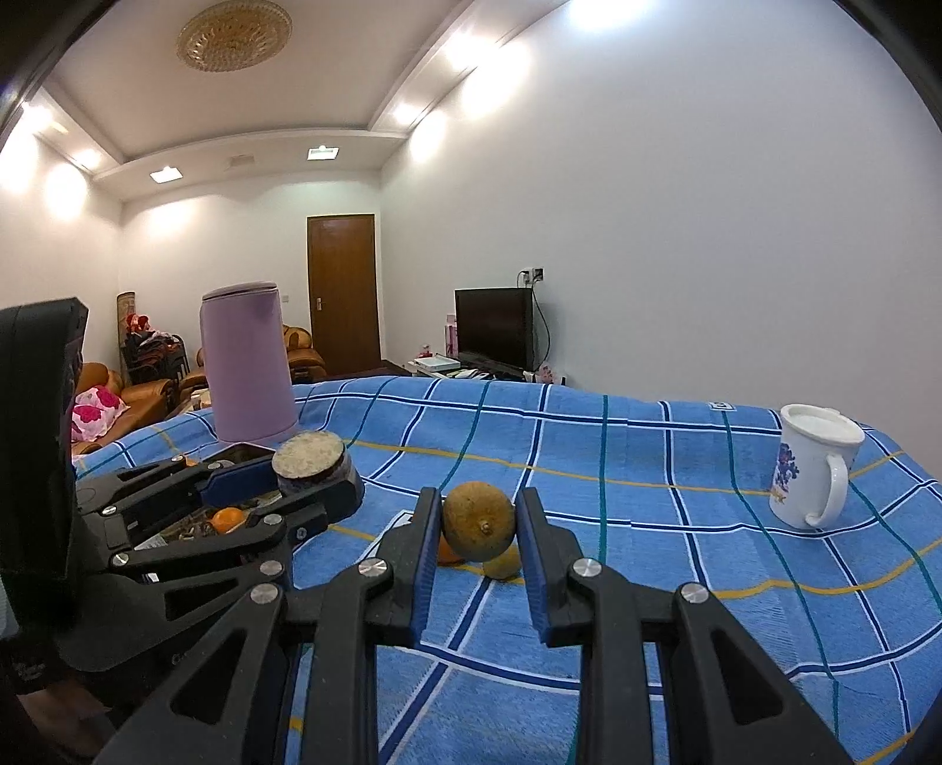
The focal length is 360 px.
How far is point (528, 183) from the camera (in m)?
1.772
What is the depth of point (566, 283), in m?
1.711
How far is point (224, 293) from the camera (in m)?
0.381
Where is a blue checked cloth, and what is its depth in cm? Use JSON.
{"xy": [662, 489], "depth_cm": 32.0}
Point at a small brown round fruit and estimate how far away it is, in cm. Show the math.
Pixel: (478, 524)
Opposite edges: (478, 481), (478, 561)
Size in pixels = 561 - 481 = 80 px
Real size ≈ 2.6 cm
Depth = focal length * real size / size in pixels = 360 * 2.6 / 80 = 11.7 cm
